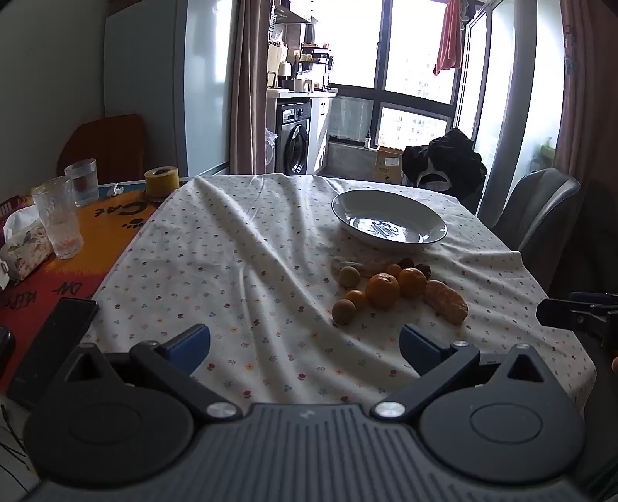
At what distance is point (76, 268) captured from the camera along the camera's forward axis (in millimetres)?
342

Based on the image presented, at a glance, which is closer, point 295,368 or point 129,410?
point 129,410

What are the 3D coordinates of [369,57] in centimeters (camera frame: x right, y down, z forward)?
(65.4, -204.1, 236.5)

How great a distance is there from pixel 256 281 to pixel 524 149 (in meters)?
1.474

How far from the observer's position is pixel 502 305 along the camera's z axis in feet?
1.140

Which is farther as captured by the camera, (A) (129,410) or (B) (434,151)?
(B) (434,151)

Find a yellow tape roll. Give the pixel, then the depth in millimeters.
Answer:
[161,180], 550 millimeters

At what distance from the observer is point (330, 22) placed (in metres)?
2.244

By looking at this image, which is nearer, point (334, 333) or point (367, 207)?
point (334, 333)

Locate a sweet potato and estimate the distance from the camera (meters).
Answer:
(446, 301), 0.330 meters

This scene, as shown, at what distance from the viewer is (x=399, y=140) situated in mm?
2758

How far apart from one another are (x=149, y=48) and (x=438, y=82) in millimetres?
2596

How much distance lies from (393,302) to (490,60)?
6.973 ft

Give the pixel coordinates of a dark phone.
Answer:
(52,348)

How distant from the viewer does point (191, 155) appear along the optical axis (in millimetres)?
1037

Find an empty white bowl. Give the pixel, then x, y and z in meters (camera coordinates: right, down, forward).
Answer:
(348, 201), at (0.079, -0.104, 0.523)

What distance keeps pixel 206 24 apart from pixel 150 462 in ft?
4.229

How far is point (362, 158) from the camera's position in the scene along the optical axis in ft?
9.159

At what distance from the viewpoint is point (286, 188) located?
62.1cm

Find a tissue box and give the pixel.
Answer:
(23,247)

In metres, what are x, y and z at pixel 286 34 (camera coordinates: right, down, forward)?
(-0.195, -2.327, 2.330)

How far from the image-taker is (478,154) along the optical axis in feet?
4.013
